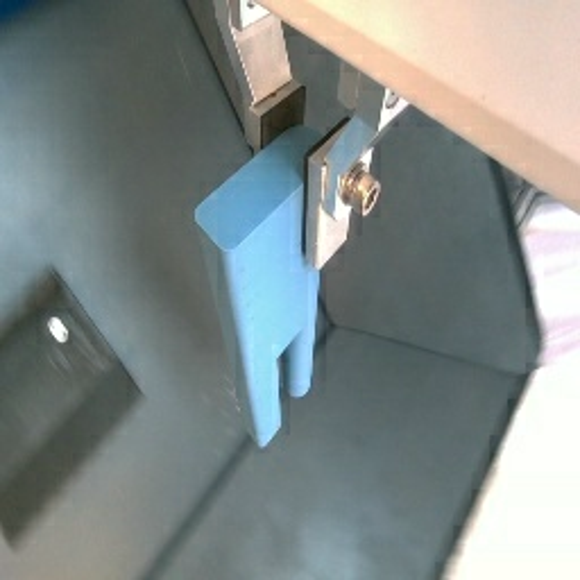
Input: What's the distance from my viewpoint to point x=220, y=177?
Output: Close to 14.7 in.
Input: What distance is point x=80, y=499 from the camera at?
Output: Approximately 12.3 in.
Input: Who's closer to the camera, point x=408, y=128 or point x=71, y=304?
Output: It's point x=71, y=304.
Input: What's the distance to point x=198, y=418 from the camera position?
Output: I'd say 14.5 in.
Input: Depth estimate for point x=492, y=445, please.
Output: That's 15.4 in.
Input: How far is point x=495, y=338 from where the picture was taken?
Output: Roughly 16.2 in from the viewpoint.
